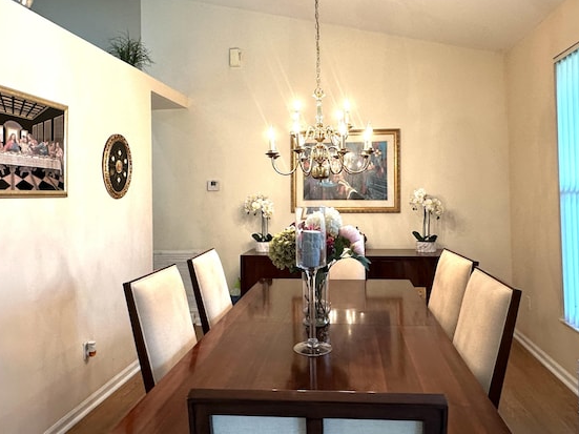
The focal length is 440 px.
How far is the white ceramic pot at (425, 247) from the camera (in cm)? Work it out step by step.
Edge pixels: (416, 247), (436, 247)
Actual span ≈ 18.7 cm
Span in pixels = 436 − 416 = 20 px
Depth = focal length × actual span / span in pixels = 440 × 18.7 / 20 = 411.4 cm
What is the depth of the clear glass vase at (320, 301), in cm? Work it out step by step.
Edge pixels: (319, 269), (321, 327)
Actual span ≈ 24.6 cm
Span in pixels = √((321 − 319)² + (327 − 269)²) = 58 px
Depth = focal length × actual span / span in pixels = 440 × 24.6 / 58 = 186.6 cm
